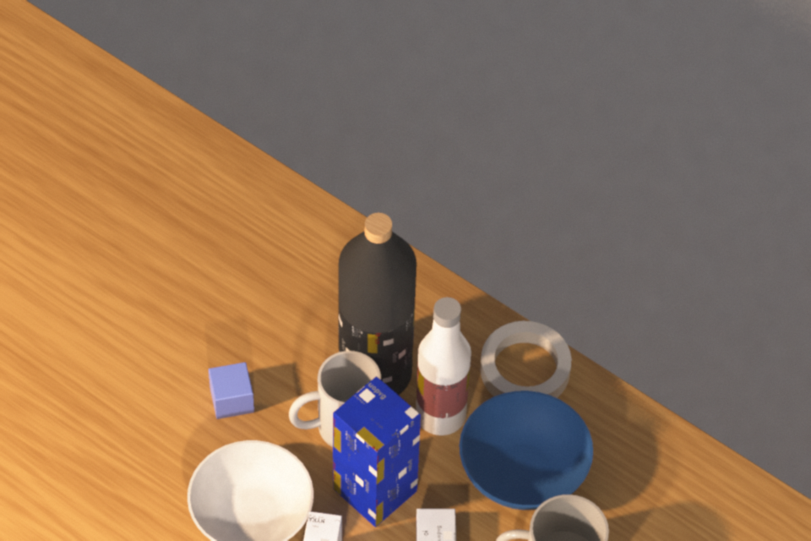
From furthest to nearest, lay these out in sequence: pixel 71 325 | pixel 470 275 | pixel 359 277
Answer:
pixel 470 275 → pixel 71 325 → pixel 359 277

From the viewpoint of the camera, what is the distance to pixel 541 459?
10.306 ft

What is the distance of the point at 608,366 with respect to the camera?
4274 millimetres

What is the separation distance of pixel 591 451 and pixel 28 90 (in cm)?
88.7

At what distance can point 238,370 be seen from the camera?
3.152 meters

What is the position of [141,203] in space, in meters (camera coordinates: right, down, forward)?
(-0.328, -0.083, 3.334)

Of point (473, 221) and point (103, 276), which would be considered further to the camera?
point (473, 221)

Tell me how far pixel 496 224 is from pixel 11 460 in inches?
57.32

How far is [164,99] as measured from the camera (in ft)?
11.228

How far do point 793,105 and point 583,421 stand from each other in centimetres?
158.5

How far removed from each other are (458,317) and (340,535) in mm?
283

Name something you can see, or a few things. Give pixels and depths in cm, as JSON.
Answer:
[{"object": "bottle", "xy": [443, 372], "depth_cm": 304.3}, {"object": "block", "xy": [231, 390], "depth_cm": 313.7}]

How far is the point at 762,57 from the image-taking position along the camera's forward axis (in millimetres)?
4620

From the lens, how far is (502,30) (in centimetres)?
464.2

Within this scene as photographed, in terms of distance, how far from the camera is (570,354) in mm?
3197

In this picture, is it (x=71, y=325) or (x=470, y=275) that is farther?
(x=470, y=275)

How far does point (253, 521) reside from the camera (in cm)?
308.9

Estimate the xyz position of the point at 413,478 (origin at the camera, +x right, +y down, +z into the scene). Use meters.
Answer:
(0.009, 0.238, 3.081)
